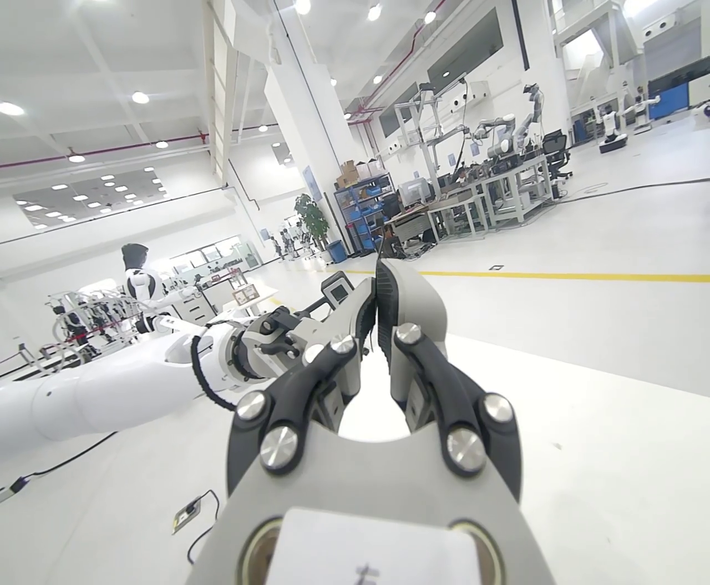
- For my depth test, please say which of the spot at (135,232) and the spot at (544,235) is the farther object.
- the spot at (135,232)
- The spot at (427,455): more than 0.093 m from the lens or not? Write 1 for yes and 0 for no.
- 0
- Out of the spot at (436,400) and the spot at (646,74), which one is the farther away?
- the spot at (646,74)
